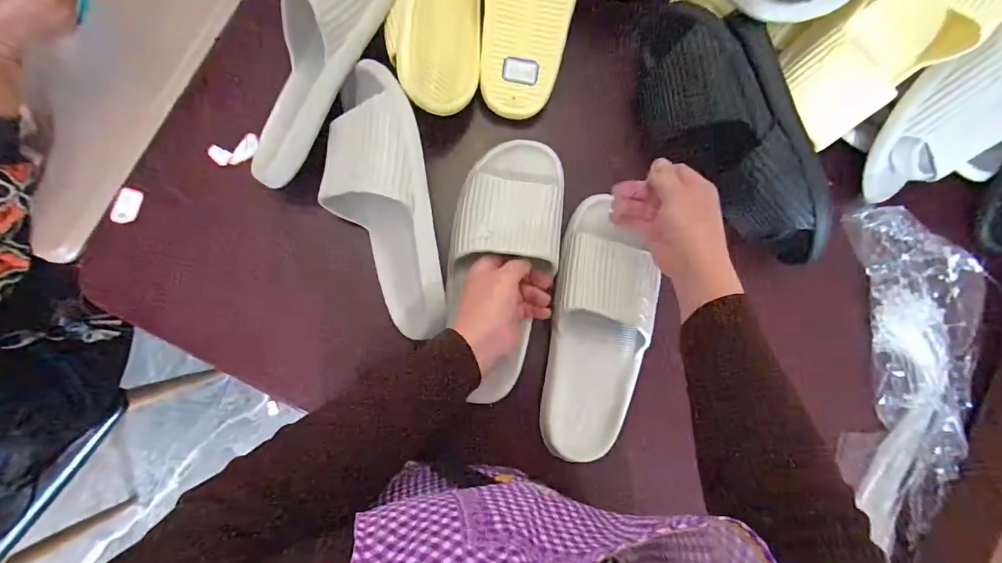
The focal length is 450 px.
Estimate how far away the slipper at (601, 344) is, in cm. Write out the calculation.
Edges: (611, 197), (571, 463)
Physical size across the view ≈ 28.2 cm
Apparent size = sqrt((611 - 571)^2 + (463 - 197)^2) = 269 px
Depth = focal length * physical size / apparent size = 450 * 28.2 / 269 = 47.2 cm
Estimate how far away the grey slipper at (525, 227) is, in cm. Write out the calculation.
Edges: (514, 139), (489, 403)
Physical size across the view ≈ 27.5 cm
Apparent size = sqrt((514 - 489)^2 + (403 - 139)^2) = 265 px
Depth = focal length * physical size / apparent size = 450 * 27.5 / 265 = 46.7 cm
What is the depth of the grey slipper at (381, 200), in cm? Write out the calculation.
Edges: (361, 59), (404, 336)
Physical size across the view ≈ 27.4 cm
Apparent size = sqrt((404 - 361)^2 + (336 - 59)^2) = 280 px
Depth = focal length * physical size / apparent size = 450 * 27.4 / 280 = 44.0 cm
